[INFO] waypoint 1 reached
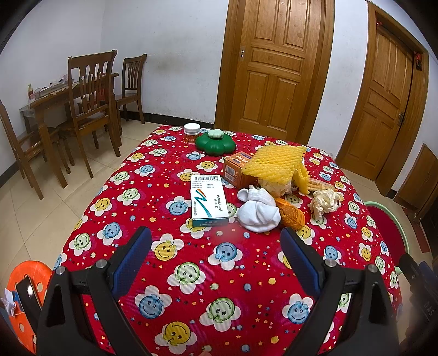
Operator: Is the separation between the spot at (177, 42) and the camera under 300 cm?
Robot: Yes
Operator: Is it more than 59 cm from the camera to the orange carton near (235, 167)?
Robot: No
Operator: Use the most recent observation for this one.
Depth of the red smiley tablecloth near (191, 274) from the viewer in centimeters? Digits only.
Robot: 16.7
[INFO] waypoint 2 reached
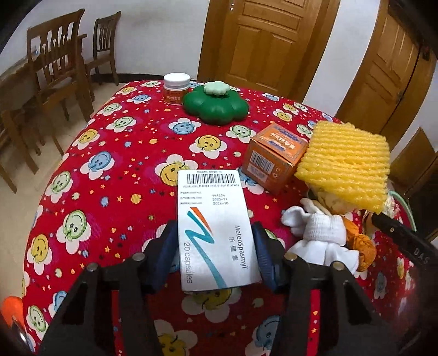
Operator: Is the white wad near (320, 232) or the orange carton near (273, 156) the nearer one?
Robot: white wad
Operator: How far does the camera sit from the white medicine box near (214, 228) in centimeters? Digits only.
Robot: 10.7
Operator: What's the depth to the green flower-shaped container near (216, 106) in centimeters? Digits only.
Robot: 20.3
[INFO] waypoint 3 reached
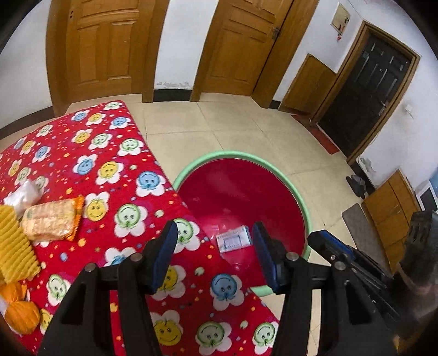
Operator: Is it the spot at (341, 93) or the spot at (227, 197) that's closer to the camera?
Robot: spot at (227, 197)
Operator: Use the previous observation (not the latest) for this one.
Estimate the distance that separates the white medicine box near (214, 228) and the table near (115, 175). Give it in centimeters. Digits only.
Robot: 10.6
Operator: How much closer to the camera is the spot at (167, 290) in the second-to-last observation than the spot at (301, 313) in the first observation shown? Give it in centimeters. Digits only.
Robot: 3.4
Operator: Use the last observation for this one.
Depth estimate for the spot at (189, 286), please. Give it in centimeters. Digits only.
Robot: 13.4
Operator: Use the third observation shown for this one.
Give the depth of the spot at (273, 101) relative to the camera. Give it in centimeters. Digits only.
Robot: 180.5
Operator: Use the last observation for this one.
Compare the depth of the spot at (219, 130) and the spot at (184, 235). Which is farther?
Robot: spot at (219, 130)
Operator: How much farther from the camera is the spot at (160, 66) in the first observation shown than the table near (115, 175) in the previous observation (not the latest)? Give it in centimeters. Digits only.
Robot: 136.1
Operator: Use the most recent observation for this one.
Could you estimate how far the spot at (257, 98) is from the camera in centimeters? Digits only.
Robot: 186.8
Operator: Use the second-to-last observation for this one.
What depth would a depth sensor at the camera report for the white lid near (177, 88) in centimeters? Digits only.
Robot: 21.2
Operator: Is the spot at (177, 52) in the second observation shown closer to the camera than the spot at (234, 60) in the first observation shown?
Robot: Yes
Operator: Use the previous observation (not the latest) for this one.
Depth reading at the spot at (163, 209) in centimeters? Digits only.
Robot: 12.9
